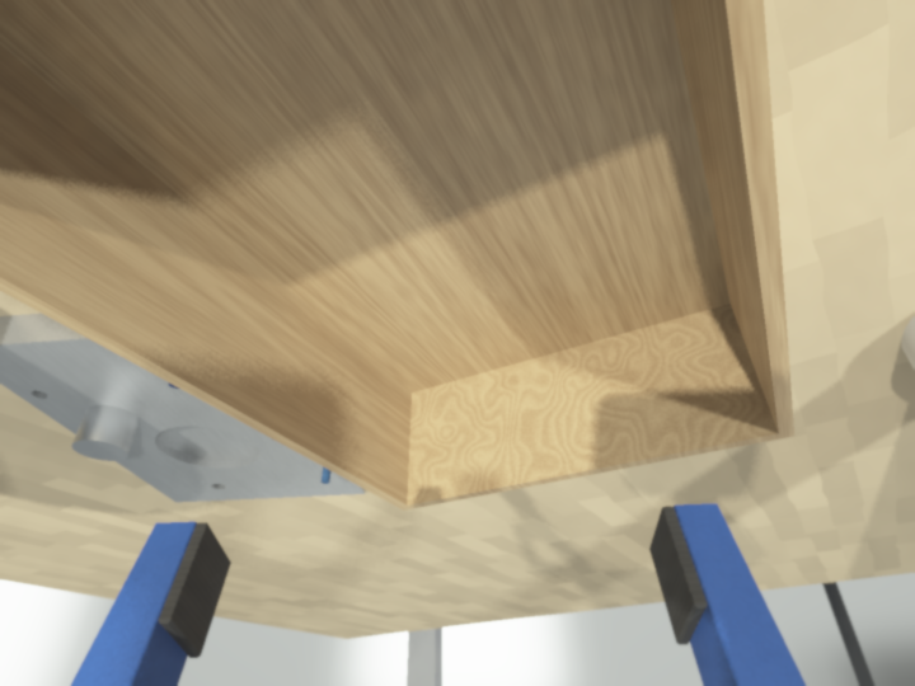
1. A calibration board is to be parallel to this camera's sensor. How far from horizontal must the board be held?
Around 55°.
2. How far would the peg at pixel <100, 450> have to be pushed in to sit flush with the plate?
Around 0.018 metres.
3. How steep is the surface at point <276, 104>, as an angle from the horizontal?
Around 0°.
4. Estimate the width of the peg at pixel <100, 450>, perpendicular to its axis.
Around 0.023 metres.
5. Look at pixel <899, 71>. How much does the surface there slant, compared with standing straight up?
Around 90°.
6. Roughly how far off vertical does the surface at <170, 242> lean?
Around 0°.
